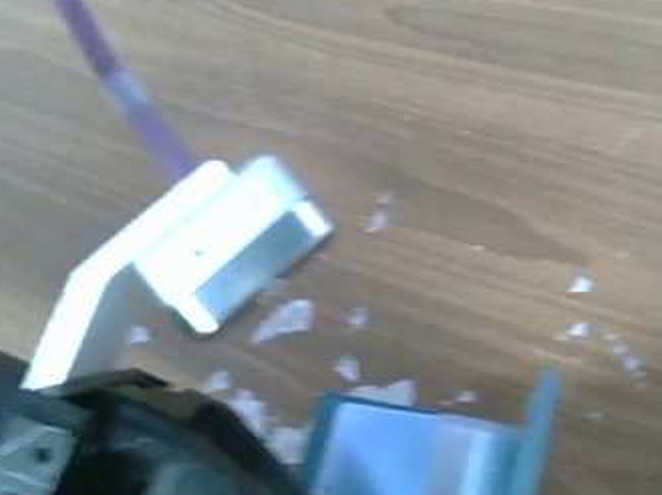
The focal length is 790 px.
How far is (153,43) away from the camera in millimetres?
419

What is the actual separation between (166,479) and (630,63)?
0.217 meters

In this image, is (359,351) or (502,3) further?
(502,3)

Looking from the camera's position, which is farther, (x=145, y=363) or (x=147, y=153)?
(x=147, y=153)

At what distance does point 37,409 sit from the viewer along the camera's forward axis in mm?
153

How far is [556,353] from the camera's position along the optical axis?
0.247m

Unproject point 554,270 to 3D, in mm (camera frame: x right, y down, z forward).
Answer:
(75, 8, 260)

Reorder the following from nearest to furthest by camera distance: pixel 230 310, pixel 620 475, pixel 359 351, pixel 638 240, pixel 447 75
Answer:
1. pixel 230 310
2. pixel 620 475
3. pixel 638 240
4. pixel 359 351
5. pixel 447 75

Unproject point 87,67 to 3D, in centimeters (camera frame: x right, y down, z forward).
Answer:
(-12.8, -9.4, 43.8)

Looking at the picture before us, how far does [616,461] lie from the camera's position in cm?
22.3

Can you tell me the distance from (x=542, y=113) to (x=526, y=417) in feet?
0.372

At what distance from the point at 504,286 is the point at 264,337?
0.315 ft

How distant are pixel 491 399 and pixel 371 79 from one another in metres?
0.150

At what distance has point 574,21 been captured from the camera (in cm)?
29.9

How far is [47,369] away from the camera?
0.172 meters

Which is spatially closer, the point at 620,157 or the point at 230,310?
the point at 230,310

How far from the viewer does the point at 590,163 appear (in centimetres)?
27.0

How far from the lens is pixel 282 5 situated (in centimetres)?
38.3

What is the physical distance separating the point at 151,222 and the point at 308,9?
0.219 meters

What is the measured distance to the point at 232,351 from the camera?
1.020 ft

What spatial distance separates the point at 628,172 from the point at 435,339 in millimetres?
86

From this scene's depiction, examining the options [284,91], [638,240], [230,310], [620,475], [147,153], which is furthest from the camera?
[147,153]

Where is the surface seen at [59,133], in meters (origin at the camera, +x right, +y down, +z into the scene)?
(-0.140, -0.058, 0.426)
